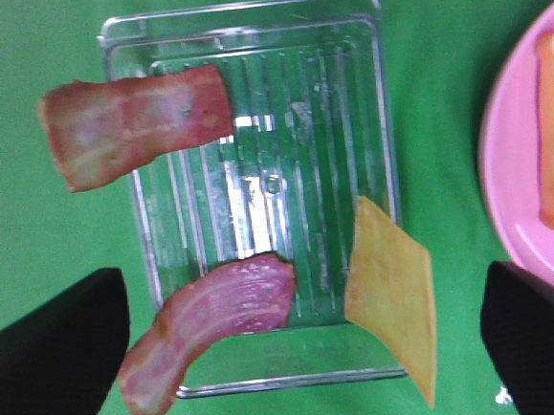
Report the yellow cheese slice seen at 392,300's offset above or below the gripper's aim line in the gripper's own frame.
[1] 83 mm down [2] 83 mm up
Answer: [1] 83 mm down
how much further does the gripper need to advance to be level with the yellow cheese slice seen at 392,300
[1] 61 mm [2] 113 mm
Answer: [2] 113 mm
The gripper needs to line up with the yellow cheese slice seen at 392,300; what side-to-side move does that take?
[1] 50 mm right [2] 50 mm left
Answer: [1] 50 mm right
